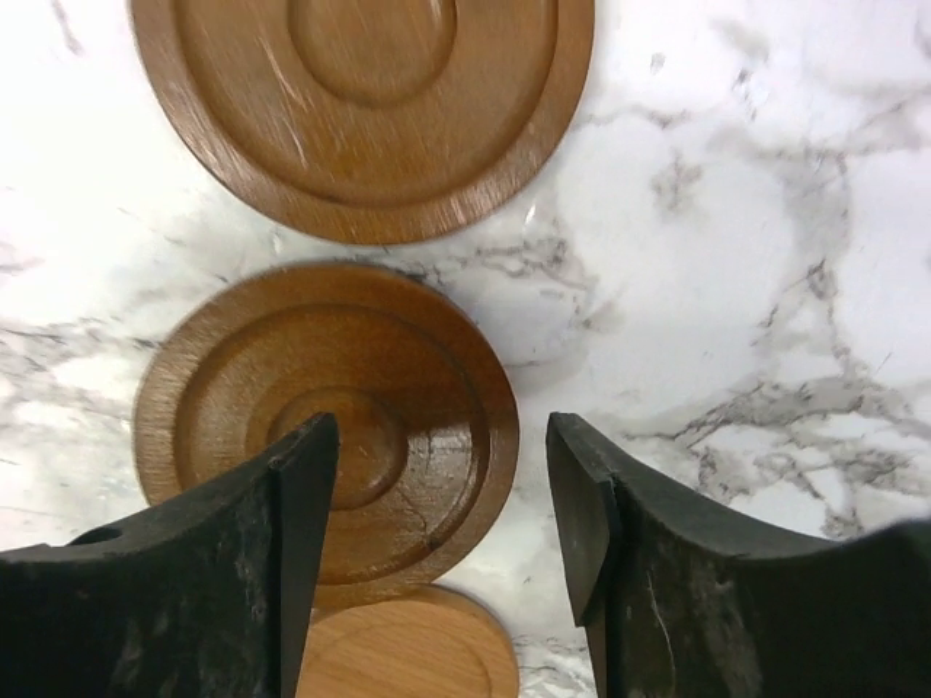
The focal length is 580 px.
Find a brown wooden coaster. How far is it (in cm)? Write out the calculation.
Position in the image: (370, 122)
Edges: (172, 122), (568, 122)
Span in the image = 568 - 172 = 396 px
Real span ~ 10.0 cm
Depth = focal length * real span / span in the image = 580 * 10.0 / 396 = 14.6 cm
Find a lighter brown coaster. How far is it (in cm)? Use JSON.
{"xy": [431, 643], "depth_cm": 19.7}
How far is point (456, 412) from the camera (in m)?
0.17
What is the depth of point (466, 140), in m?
0.15
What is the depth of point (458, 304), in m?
0.17
